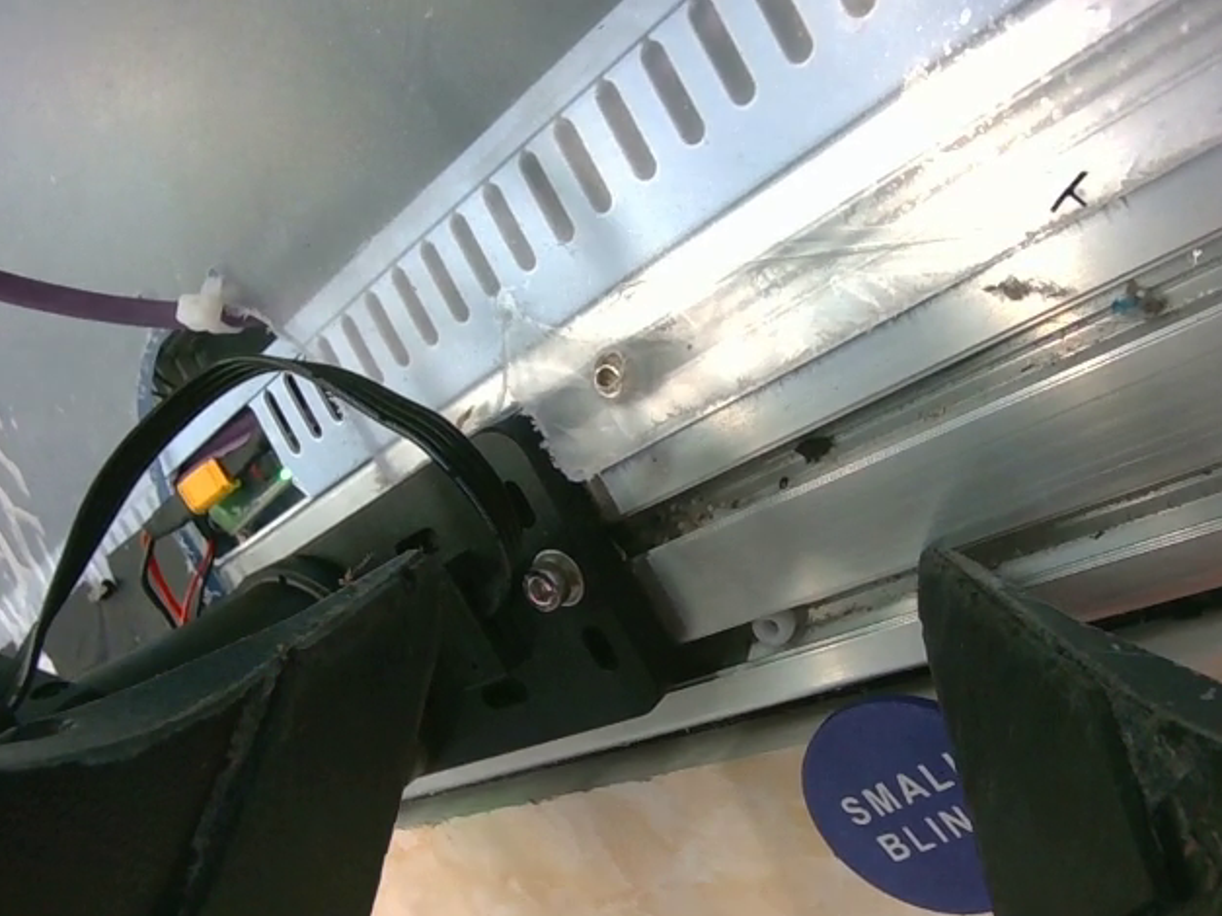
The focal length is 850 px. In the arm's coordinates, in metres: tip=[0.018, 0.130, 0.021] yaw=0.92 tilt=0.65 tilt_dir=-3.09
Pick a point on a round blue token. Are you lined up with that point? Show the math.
Round blue token: at (881, 763)
Where the gripper would land, going straight down: (726, 524)
Offset right in the picture ~ 0.037 m
Offset up in the picture ~ -0.041 m
Picture right, in the arm's axes = (cos(yaw), sin(yaw)) = (cos(0.92), sin(0.92)) = (0.606, 0.796)
Picture up, in the arm's axes = (-sin(yaw), cos(yaw)) = (-0.796, 0.606)
Move = offset right * picture right + offset up * picture up = 0.037 * (0.606, 0.796) + (-0.041) * (-0.796, 0.606) = (0.055, 0.005) m
New position = tip + move = (0.018, 0.130) + (0.055, 0.005) = (0.073, 0.135) m
Length of the move = sqrt(0.055**2 + 0.005**2) = 0.055 m
Lined up (within 0.02 m)? 0.055 >= 0.02, so no
